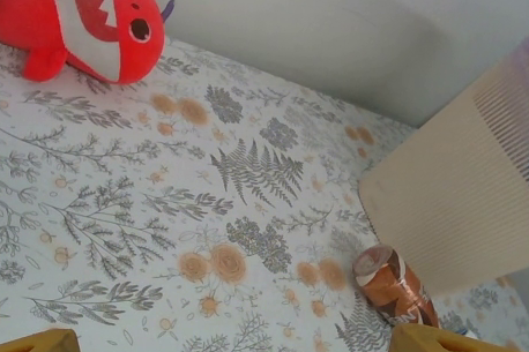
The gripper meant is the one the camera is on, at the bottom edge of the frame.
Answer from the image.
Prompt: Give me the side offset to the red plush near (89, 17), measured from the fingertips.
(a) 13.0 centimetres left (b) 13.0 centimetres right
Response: a

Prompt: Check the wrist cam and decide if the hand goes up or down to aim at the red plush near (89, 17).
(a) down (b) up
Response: b

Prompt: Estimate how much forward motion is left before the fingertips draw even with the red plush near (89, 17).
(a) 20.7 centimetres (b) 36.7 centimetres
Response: b

